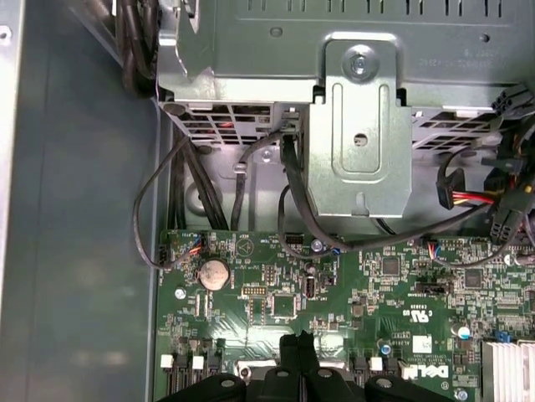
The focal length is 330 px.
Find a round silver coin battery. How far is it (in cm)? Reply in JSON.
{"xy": [213, 271], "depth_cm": 22.5}
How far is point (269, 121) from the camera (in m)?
0.187
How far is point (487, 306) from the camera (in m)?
0.229
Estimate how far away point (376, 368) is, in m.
0.209
